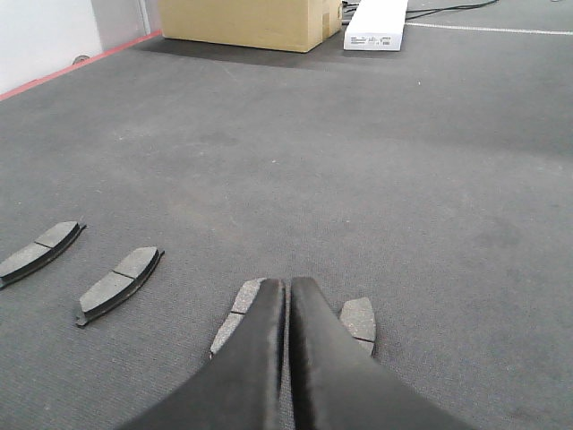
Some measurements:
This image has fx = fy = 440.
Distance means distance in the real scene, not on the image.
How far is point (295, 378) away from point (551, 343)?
Roughly 15.1 inches in a straight line.

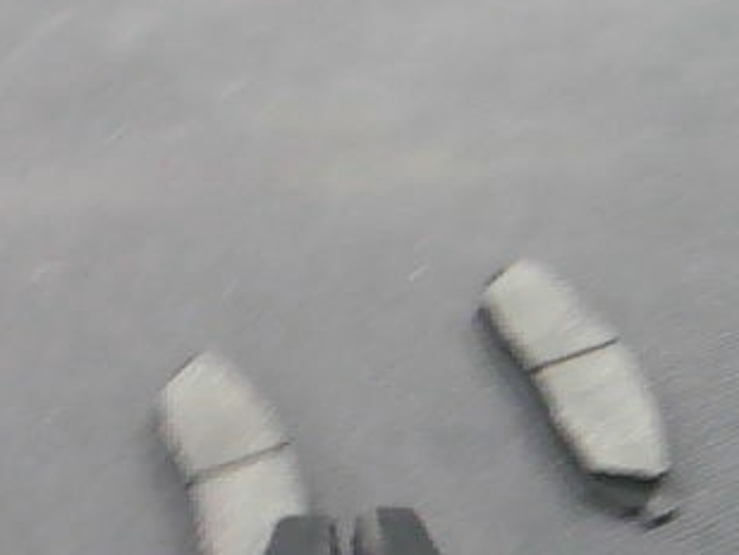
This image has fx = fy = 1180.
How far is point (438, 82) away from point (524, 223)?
Roughly 4.0 inches in a straight line.

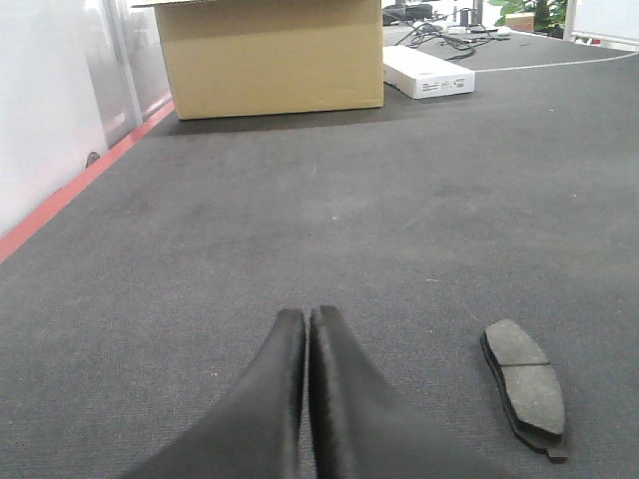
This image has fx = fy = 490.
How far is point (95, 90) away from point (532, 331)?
Roughly 34.6 inches in a straight line.

